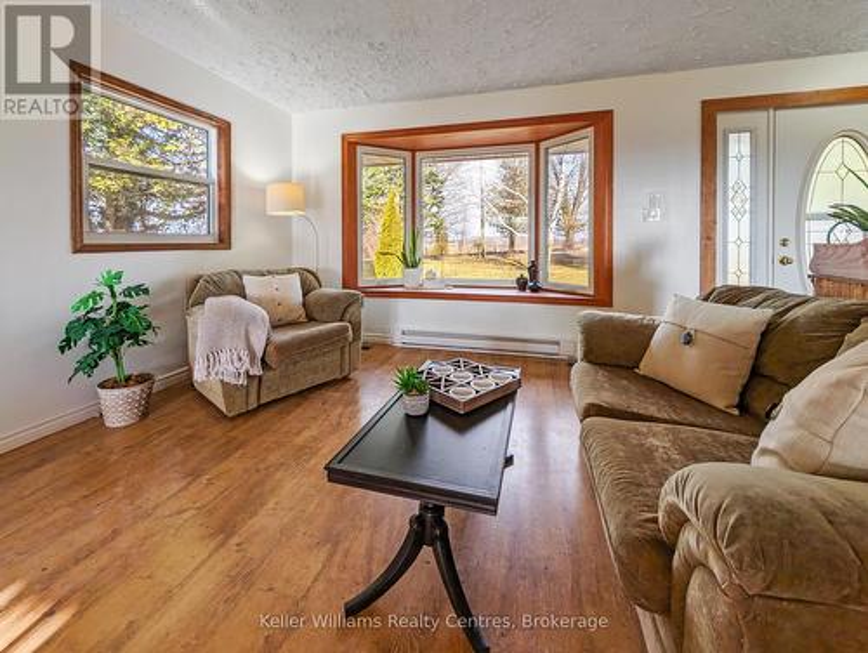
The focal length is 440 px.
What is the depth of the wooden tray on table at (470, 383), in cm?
162.8
